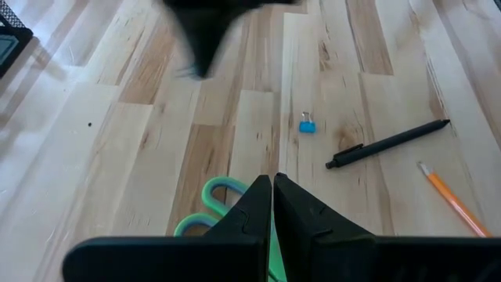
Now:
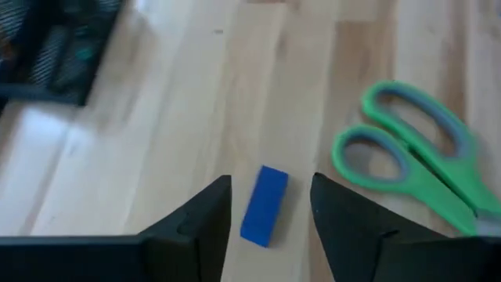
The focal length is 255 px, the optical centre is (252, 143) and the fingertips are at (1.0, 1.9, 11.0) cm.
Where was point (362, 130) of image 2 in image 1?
[199, 218]
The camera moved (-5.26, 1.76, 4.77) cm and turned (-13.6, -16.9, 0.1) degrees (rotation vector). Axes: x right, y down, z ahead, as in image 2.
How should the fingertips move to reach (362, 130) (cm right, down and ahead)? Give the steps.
Match in image 1: (199, 218)
Lens distortion: small
Without the rotation = (199, 218) rotated by (13.6, 16.9, -0.1) degrees = (276, 154)
Disparity in x = 276 - 362 = -86 px
Pixels from centre = 276 - 252 = 24 px
Depth = (focal length × move right - pixels from centre × move ahead) / disparity = (255 × (-5.26) - 24 × 4.77) / (-86) = (-1341.3 - 114.48) / (-86) = -1455.78 / (-86) = 16.9 cm
Right of the camera = (x - centre x) × depth / focal length = (362 - 252) × 16.9 / 255 = 7.3 cm
Down from the camera = (y - centre y) × depth / focal length = (130 - 143) × 16.9 / 255 = -0.9 cm
From the fingertips = (right, down, depth) - fingertips = (7.3, -0.9, 16.9) - (1.0, 1.9, 11.0) = (6.3, -2.8, 5.9) cm
Would closing now pinch that exact spot? no
